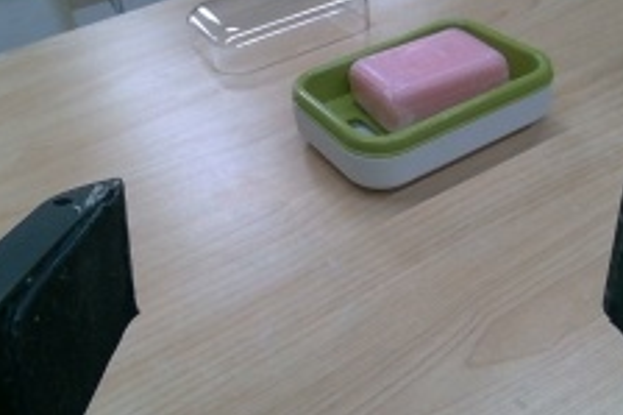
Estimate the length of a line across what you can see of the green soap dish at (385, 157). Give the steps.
True size ≈ 13.5 cm
Opposite edges: (314, 144), (541, 53)
Apparent size = √((541 − 314)² + (144 − 53)²) = 245 px
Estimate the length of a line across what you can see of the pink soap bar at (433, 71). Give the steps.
True size ≈ 7.8 cm
Opposite edges: (358, 102), (489, 48)
Apparent size = √((489 − 358)² + (102 − 48)²) = 142 px
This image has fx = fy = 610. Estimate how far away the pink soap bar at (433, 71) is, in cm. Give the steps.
Distance from the camera = focal length × true size / apparent size = 610 × 7.8 / 142 = 33.5 cm
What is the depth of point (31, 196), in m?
0.36
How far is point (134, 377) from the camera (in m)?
0.25
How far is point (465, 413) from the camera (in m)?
0.22
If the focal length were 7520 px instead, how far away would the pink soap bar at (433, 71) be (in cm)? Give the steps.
Distance from the camera = focal length × true size / apparent size = 7520 × 7.8 / 142 = 413.1 cm
